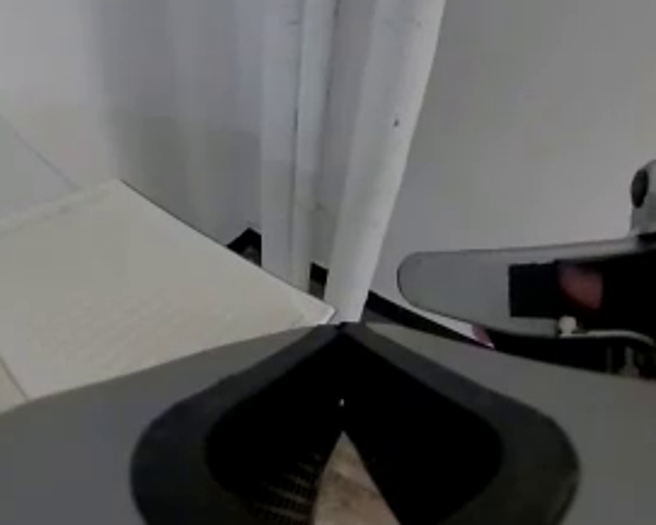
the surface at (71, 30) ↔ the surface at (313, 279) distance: 0.712 m
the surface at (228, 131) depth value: 0.864 m
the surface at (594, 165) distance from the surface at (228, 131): 0.819 m
